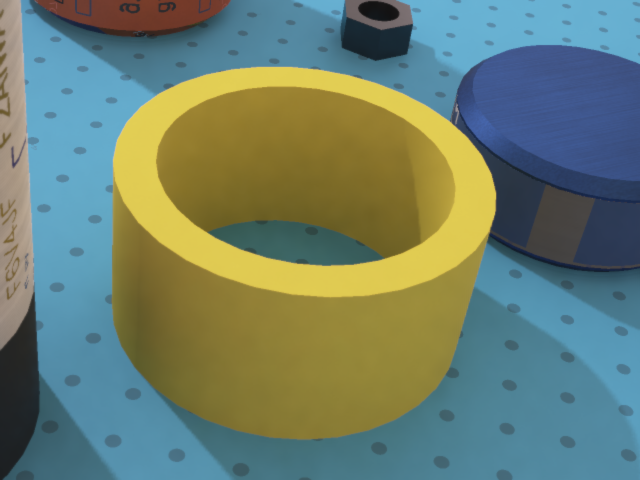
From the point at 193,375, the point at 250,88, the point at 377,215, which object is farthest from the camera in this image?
the point at 377,215

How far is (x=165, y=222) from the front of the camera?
0.835 feet

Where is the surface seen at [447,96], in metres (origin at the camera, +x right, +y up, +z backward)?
(0.047, 0.053, -0.407)

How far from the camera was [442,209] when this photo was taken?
0.29 meters

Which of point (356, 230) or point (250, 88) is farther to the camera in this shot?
point (356, 230)

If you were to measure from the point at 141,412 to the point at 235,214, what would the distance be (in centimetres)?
8.0

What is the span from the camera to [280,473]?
263 mm

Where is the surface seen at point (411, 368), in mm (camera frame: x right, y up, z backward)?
(22, -32, -270)

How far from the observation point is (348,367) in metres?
0.26

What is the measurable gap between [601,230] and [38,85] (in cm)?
19.4

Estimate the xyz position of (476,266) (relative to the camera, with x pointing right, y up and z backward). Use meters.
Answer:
(0.039, -0.007, -0.272)

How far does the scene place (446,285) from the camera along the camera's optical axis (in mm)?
258

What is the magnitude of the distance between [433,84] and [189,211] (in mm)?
134

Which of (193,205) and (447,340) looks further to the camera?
(193,205)

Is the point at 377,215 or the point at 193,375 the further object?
the point at 377,215

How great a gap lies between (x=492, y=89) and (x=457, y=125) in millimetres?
16

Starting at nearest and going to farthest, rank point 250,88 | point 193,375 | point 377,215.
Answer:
point 193,375
point 250,88
point 377,215

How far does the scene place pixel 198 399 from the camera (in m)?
0.27

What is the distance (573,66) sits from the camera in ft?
1.19

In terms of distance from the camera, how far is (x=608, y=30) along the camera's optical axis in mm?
465

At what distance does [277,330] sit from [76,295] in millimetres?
78

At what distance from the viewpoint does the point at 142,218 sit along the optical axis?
0.26 meters

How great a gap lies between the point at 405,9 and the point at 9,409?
246mm
